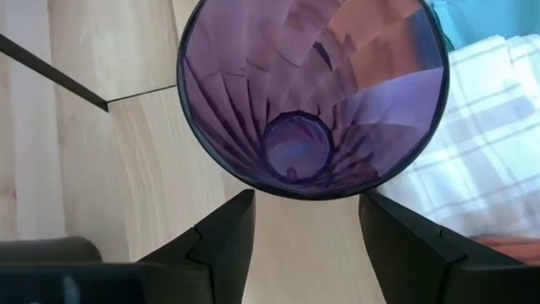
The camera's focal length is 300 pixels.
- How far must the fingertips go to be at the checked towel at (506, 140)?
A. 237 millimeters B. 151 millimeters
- A.
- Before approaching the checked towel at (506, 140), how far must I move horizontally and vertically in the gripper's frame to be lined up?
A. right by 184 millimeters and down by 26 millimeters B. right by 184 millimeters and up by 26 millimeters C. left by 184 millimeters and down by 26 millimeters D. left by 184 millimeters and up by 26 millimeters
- A.
